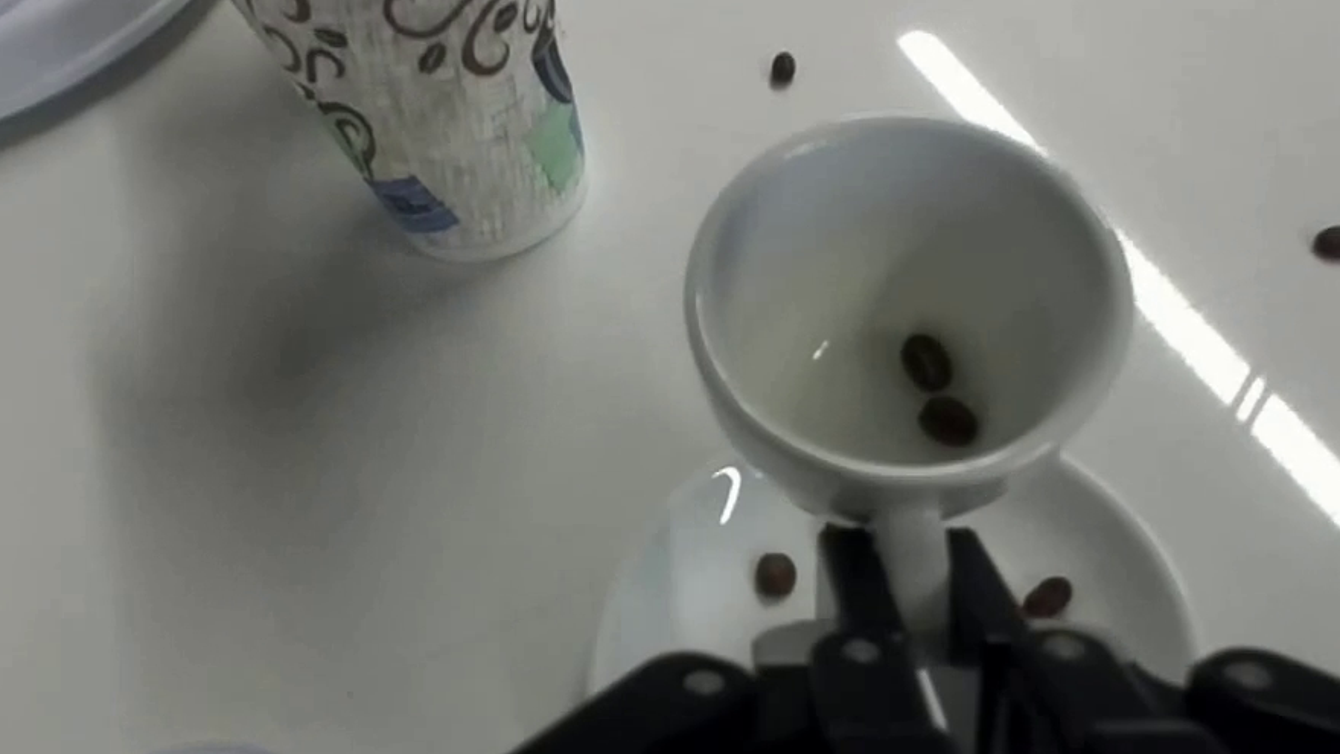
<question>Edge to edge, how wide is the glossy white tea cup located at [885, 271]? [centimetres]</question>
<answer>6.2</answer>
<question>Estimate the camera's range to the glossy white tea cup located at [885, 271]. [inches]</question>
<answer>7.3</answer>
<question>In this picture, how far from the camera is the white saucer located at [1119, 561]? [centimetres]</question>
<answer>23.2</answer>
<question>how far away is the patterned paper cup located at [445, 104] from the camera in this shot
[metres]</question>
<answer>0.265</answer>
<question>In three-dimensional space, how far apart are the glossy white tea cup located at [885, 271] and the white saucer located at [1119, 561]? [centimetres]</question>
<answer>8.9</answer>
